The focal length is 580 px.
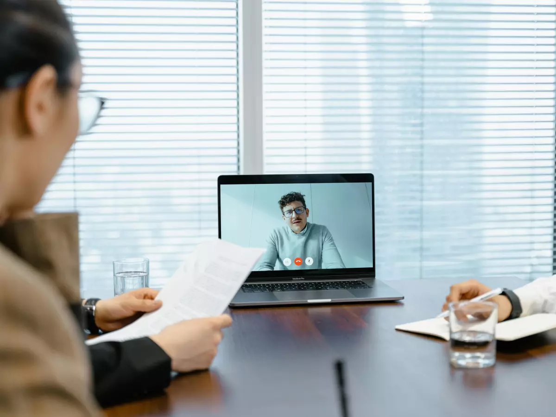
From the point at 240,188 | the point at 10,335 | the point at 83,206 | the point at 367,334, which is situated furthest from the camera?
the point at 83,206

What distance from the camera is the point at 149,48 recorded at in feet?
8.14

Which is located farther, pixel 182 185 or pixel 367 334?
pixel 182 185

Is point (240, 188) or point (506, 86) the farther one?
point (506, 86)

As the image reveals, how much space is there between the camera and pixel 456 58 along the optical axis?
2652 millimetres

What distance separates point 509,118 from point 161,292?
2094 mm

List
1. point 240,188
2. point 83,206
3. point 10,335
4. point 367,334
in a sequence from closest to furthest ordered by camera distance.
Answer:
point 10,335 → point 367,334 → point 240,188 → point 83,206

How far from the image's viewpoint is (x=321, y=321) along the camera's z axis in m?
1.25

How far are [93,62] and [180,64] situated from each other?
360 millimetres

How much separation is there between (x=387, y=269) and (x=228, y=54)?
1199 mm

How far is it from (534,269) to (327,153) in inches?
45.4

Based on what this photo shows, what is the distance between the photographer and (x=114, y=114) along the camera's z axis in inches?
98.0

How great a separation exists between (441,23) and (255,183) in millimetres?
1453

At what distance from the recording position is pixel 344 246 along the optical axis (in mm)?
1687

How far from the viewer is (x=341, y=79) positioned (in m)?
2.59

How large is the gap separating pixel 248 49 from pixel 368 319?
61.3 inches

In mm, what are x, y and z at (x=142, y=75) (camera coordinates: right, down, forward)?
(-577, -565, 2488)

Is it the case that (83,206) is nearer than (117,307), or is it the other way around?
(117,307)

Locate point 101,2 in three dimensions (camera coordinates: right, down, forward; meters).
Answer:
(-0.74, -0.86, 2.45)

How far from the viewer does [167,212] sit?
2.54m

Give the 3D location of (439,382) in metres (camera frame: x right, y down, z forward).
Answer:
(0.25, 0.27, 0.90)

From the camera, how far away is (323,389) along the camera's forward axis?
34.4 inches

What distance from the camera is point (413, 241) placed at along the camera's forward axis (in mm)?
2693
